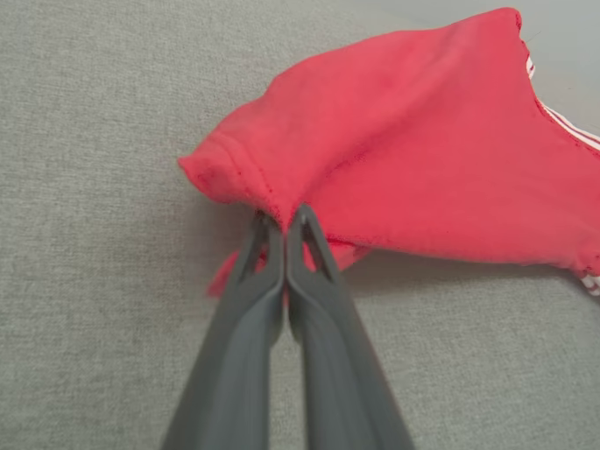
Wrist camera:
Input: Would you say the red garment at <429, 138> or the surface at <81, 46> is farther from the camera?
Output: The red garment at <429, 138> is the farther one.
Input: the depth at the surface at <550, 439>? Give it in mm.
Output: I'd say 226 mm.
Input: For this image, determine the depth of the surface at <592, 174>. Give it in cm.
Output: I'd estimate 35.8 cm.
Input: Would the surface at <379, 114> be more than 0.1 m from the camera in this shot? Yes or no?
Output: Yes
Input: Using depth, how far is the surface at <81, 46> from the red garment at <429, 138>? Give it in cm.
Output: It's about 21.6 cm.
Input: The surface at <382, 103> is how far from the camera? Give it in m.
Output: It's 0.249 m away.
